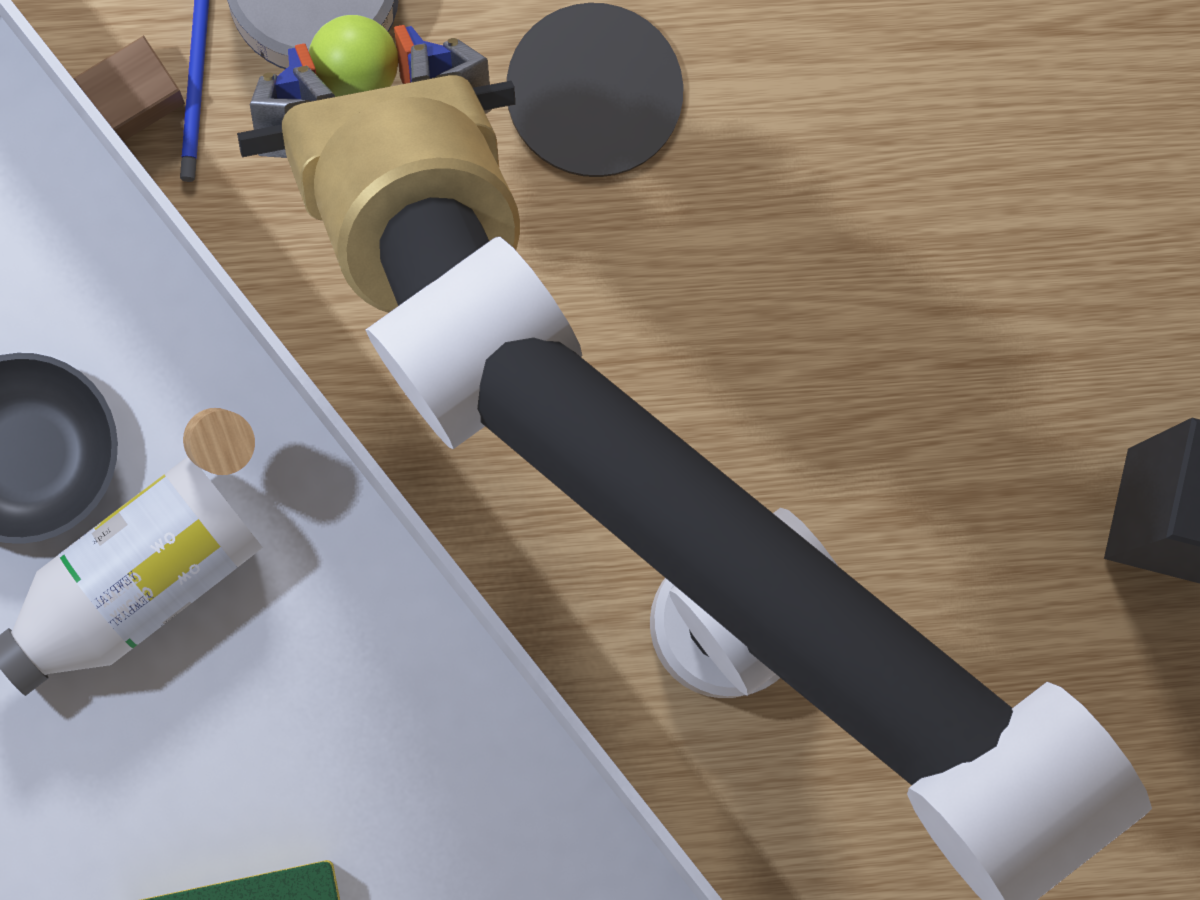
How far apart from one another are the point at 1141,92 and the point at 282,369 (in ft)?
1.499

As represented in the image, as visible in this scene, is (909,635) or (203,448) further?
(203,448)

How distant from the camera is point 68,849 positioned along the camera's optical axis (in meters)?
1.152

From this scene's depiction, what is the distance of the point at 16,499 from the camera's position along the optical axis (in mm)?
1168

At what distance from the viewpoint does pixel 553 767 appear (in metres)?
1.171

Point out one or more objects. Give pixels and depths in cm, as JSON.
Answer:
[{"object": "block", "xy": [131, 88], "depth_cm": 117.9}, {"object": "cylinder", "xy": [219, 441], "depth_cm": 111.0}]

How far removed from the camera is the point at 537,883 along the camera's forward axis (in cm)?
116.3

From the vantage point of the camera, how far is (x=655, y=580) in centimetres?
119.0

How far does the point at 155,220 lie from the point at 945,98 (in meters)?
0.400

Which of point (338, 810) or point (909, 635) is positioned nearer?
point (909, 635)

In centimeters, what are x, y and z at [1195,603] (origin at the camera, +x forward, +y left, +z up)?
(120.5, -29.5, -7.6)

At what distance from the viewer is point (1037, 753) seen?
0.799 meters

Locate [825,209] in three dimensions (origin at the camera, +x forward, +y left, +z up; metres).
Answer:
(1.220, -0.113, 0.121)

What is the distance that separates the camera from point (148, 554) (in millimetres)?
1117

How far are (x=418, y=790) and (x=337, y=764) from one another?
41 millimetres

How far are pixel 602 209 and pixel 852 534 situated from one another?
0.668ft

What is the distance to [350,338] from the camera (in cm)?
119.6

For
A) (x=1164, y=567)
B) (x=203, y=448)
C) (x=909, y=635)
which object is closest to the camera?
(x=909, y=635)
